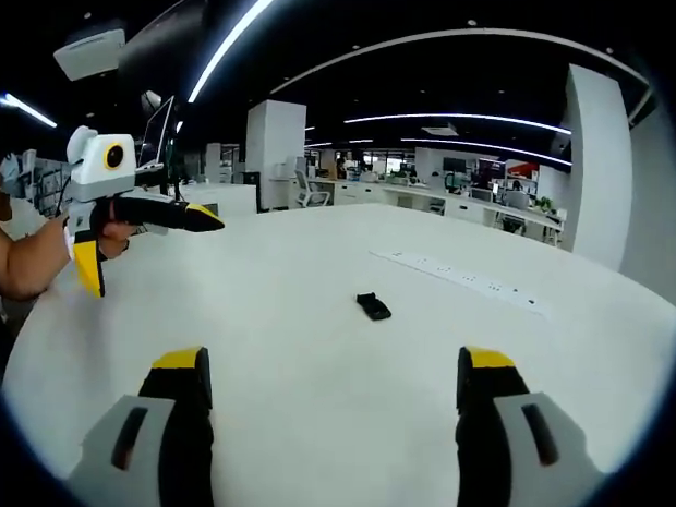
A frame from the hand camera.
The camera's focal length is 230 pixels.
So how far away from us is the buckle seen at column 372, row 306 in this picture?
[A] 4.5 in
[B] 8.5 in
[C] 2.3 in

B

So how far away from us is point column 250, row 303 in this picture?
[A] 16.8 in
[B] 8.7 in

B

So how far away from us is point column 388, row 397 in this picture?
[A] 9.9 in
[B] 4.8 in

B

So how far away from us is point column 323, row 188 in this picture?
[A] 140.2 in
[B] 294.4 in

A

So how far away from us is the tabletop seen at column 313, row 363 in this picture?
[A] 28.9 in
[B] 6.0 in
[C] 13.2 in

B

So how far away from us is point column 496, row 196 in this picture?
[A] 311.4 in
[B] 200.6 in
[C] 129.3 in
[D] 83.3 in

C

